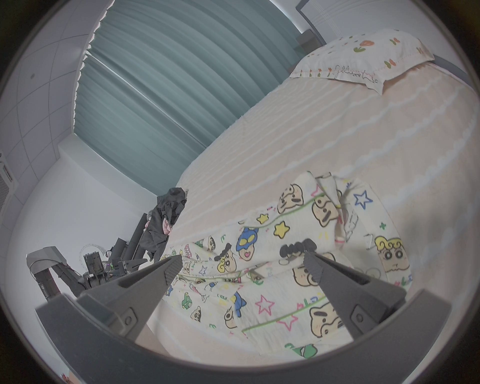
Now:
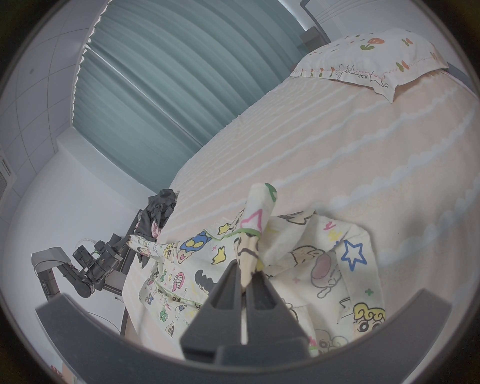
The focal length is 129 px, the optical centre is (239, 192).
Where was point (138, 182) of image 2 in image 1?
[141, 186]
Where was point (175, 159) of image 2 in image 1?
[178, 162]
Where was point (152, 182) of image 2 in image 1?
[155, 186]
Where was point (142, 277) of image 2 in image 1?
hidden
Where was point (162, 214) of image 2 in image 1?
[173, 211]
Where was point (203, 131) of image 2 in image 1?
[206, 133]
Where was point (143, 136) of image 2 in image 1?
[146, 140]
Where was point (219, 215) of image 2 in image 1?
[240, 198]
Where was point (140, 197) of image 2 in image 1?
[143, 201]
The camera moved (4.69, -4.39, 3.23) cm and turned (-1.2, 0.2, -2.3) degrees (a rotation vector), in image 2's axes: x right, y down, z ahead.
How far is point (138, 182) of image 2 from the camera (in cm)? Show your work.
In image 1: (141, 186)
Lens distortion: too large to triangulate
Depth ~ 218.0 cm
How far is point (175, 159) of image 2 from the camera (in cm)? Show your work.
In image 1: (178, 162)
Lens distortion: too large to triangulate
Depth ~ 174.7 cm
